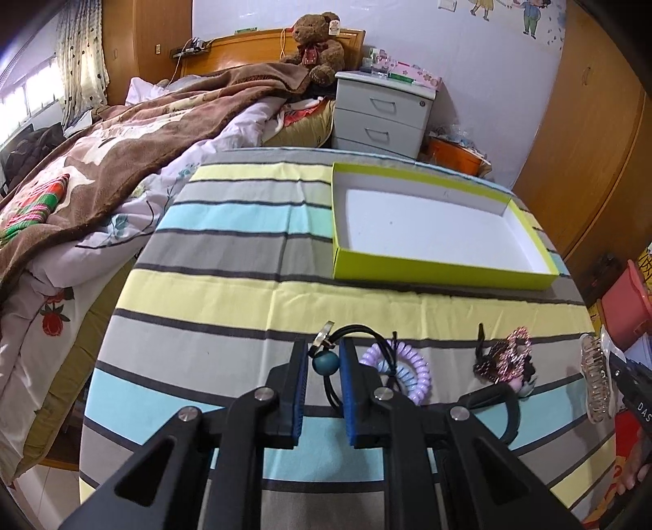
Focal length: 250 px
From where this photo was taken, how far away is pixel column 151, row 219?
Answer: 38.2 cm or so.
Where along the depth axis is pixel column 395, row 279, counting from the camera?
Answer: Its depth is about 20.6 cm.
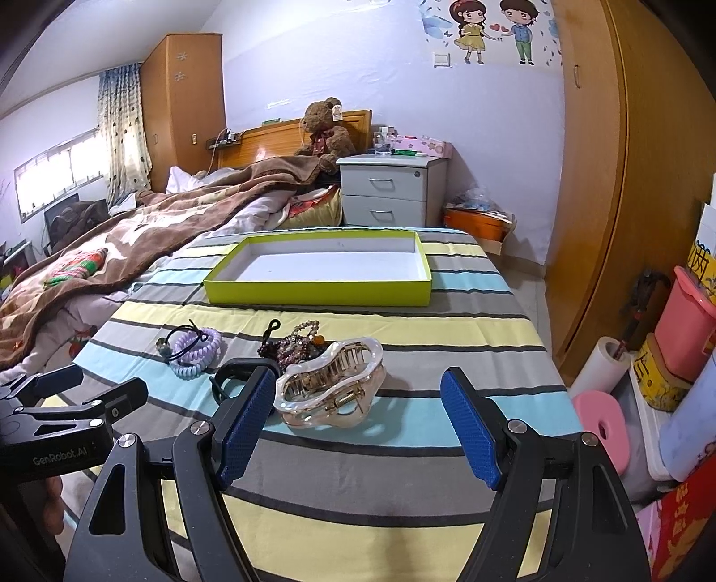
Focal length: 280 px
From where this photo was taken, how far away is pixel column 290, row 116?
Answer: 158.6 cm or so.
Where along the depth axis is pixel column 216, row 343, counting from the camera?
Answer: Its depth is about 24.5 cm.
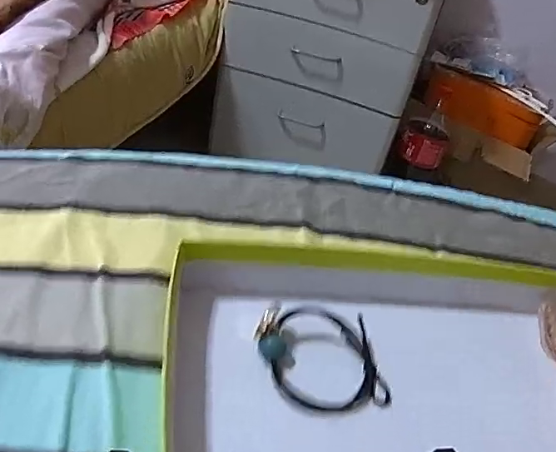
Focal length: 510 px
From where this photo was taken, how far away is pixel column 434, row 3?
Answer: 82.8 cm or so.
Where along the depth axis is pixel column 118, row 430, counting from the camera?
Answer: Its depth is about 19.0 cm.
